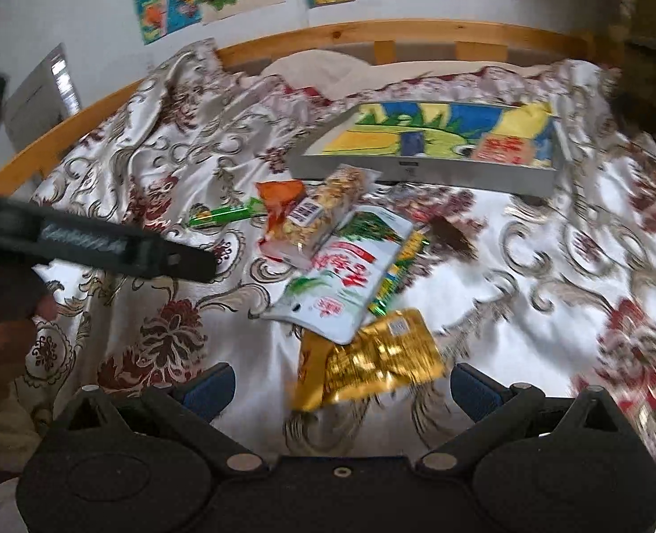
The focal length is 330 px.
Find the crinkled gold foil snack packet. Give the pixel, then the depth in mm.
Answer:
(378,357), 223 mm

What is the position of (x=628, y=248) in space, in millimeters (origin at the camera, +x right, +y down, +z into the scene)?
(308, -25, 239)

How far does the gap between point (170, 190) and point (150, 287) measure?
0.226m

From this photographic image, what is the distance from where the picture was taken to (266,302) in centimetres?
29.0

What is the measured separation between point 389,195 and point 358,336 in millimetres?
192

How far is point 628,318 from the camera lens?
181mm

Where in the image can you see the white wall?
(93,31)

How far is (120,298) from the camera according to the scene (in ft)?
1.016

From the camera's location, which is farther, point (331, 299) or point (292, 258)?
point (292, 258)

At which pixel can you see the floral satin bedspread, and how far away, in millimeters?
(539, 299), 229 millimeters

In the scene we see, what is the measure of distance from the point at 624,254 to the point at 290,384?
1.113 feet

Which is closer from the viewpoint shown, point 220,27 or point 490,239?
point 490,239

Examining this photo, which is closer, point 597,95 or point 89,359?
point 89,359

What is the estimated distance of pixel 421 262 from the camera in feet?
0.969

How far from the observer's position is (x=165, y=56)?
81.4 centimetres

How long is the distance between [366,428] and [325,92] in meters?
0.691

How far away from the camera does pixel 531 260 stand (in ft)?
0.869

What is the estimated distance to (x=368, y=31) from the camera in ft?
2.061

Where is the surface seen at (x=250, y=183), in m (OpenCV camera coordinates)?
(-0.115, -0.124, 0.474)

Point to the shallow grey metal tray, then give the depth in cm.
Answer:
(423, 174), 36.0 cm

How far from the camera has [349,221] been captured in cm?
32.8
